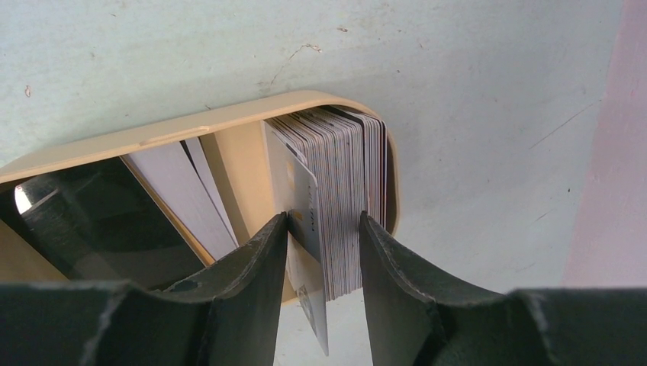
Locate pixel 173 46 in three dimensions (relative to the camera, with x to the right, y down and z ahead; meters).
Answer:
(-0.070, -0.063, 0.150)

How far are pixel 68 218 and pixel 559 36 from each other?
312 millimetres

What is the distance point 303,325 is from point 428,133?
0.544ft

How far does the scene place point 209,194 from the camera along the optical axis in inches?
6.67

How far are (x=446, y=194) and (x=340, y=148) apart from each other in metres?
0.141

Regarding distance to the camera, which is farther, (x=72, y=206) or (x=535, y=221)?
(x=535, y=221)

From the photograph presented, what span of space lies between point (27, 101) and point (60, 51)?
0.086ft

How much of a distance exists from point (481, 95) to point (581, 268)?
0.851 feet

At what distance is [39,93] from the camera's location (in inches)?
5.51

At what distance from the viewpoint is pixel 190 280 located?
0.251ft

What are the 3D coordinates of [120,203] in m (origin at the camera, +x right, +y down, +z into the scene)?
(-0.096, 0.010, 0.152)

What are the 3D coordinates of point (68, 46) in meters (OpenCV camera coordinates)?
(-0.109, -0.058, 0.137)

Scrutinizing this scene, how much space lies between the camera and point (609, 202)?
1.016 ft

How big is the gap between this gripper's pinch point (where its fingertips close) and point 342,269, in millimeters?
27

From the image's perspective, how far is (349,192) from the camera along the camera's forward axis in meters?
0.141

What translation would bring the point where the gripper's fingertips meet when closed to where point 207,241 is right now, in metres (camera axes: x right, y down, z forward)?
(-0.063, 0.015, 0.028)

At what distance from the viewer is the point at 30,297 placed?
0.032 meters

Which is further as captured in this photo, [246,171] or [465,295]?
[246,171]

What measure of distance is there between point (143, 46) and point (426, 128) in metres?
0.165

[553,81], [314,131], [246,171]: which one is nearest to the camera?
[314,131]

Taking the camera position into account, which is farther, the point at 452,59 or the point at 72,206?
the point at 452,59

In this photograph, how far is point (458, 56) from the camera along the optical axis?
204 mm

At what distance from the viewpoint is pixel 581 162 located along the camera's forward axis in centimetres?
28.6

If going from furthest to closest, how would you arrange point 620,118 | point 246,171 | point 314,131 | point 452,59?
1. point 620,118
2. point 452,59
3. point 246,171
4. point 314,131

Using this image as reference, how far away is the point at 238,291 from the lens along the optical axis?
66 millimetres

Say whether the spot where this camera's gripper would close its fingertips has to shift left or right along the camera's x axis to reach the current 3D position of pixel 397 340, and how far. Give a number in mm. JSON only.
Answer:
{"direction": "right", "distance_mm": 17}

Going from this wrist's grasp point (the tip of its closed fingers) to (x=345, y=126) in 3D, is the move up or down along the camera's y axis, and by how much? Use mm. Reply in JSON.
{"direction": "up", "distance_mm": 40}
